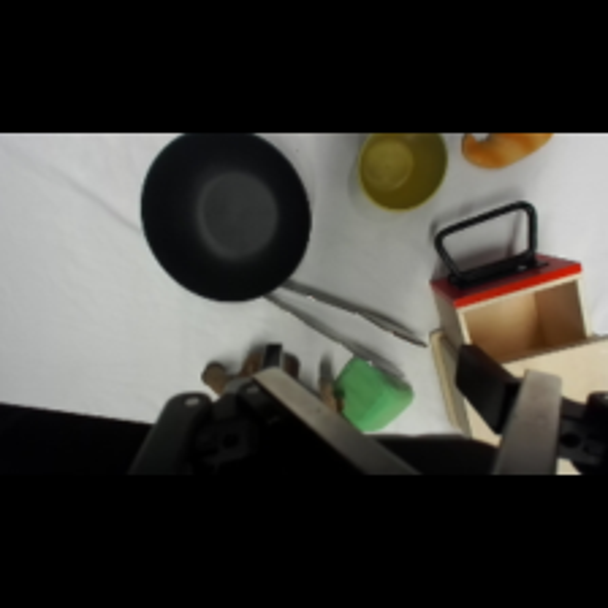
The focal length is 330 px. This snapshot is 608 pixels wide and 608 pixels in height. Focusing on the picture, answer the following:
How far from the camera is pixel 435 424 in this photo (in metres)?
0.488

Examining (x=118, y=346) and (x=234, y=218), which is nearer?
(x=234, y=218)

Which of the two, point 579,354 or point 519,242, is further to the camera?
point 519,242

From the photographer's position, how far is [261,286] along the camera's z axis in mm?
381

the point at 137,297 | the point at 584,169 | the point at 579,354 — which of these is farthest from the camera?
the point at 137,297

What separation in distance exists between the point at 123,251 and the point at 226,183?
16.6 centimetres

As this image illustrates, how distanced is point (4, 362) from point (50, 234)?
231 millimetres

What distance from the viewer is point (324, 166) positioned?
1.241ft

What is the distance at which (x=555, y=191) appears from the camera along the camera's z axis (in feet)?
1.223

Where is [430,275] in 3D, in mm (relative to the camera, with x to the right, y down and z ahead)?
(157, -41, 413)

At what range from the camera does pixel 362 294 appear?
42.6 cm

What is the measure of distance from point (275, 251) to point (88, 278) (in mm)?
261

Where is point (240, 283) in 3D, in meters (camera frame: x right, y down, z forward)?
(-0.079, -0.030, 0.398)

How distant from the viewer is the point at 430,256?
405 mm

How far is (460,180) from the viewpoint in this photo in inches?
14.75

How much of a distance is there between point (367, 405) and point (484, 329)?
0.181 metres

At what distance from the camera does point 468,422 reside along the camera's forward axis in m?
0.373

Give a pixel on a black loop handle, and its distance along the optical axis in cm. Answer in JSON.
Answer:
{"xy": [530, 232], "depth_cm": 34.4}
